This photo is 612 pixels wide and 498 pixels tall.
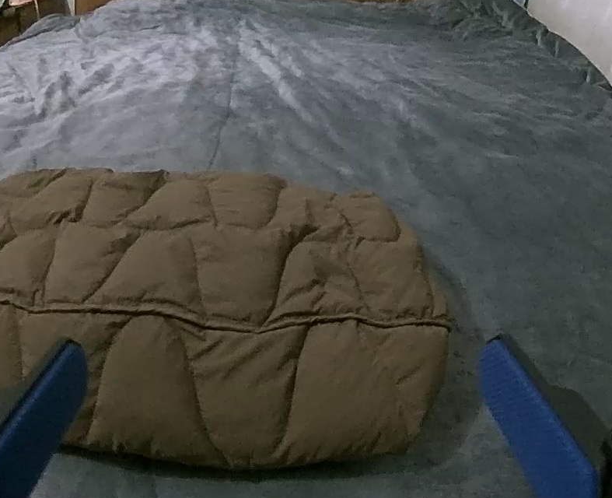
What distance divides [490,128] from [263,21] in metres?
0.820

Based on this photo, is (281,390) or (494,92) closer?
(281,390)

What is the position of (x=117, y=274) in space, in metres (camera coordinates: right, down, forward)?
(-0.123, 0.018, 0.298)

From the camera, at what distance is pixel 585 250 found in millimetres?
482

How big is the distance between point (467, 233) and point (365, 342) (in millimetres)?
269

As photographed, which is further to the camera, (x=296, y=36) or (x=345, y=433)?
(x=296, y=36)

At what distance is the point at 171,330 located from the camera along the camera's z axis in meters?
0.275

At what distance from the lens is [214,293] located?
29.8 cm

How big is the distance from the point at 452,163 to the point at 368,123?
15.8 cm

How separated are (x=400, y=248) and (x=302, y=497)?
0.579 ft

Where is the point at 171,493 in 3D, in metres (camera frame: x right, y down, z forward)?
(-0.082, 0.156, 0.265)

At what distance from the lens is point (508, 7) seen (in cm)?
137.5

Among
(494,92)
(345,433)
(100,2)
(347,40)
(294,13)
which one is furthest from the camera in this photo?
(100,2)

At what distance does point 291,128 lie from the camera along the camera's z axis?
69.8cm

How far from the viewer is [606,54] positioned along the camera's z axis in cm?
100.8

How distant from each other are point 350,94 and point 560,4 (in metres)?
0.924

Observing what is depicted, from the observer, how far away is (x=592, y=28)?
1.045 metres

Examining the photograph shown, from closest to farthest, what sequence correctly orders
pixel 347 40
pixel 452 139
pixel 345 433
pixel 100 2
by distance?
1. pixel 345 433
2. pixel 452 139
3. pixel 347 40
4. pixel 100 2

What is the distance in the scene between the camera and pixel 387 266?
1.019ft

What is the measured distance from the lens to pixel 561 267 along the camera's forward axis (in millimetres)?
460

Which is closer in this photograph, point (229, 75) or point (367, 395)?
point (367, 395)

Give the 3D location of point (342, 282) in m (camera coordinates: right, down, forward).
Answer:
(0.024, 0.022, 0.308)

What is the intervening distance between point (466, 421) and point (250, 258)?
0.192 metres
